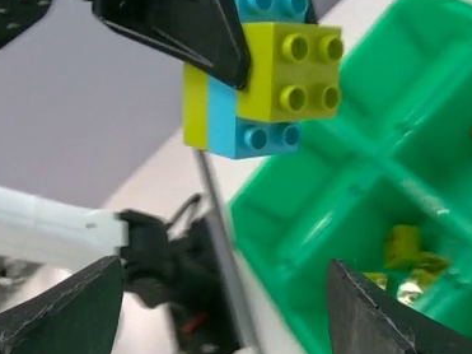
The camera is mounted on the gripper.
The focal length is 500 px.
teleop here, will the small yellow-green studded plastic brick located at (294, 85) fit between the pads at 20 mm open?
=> no
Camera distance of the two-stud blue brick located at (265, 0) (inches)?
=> Roughly 6.9 in.
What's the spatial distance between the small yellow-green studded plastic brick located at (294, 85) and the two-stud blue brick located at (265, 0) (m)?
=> Approximately 0.035 m.
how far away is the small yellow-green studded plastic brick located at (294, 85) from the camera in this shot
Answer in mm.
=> Roughly 165 mm from the viewpoint.
